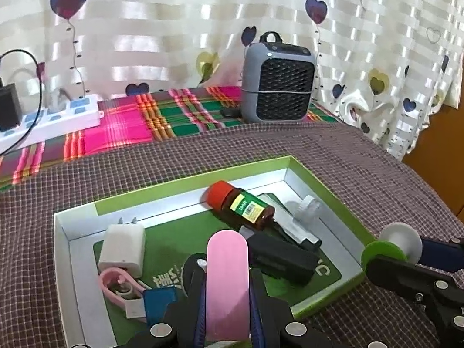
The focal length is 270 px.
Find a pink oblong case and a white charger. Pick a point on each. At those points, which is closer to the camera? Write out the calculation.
Pink oblong case: pixel (226, 282), depth: about 10.5 cm
White charger: pixel (122, 250), depth: about 18.9 cm
Compare the depths: 10.5 < 18.9
Closer to the camera: pink oblong case
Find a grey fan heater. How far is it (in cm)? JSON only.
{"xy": [277, 82], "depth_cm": 35.0}
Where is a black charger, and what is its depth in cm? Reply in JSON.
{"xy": [6, 107], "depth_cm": 28.2}
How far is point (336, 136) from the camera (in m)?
0.42
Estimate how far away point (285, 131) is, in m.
0.39
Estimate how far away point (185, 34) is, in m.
0.41
